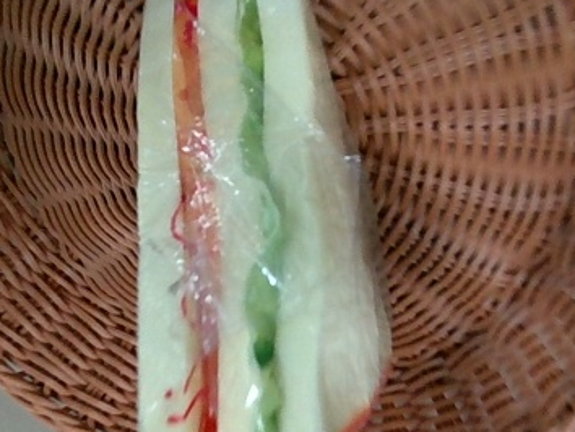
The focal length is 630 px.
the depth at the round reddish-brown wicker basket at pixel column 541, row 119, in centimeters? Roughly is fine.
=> Approximately 19 centimeters.
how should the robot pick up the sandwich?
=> grip it gently so it doesn't get squashed
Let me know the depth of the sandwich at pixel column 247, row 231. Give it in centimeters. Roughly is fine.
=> 15 centimeters, roughly.
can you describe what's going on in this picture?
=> a wrapped sandwich with pale bread is lying in a brown woven basket. it has a reddish-orange layer and a green layer between the slices. the basket fills nearly all of the background.
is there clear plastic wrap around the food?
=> yes, it's covered in shiny clear plastic wrap.
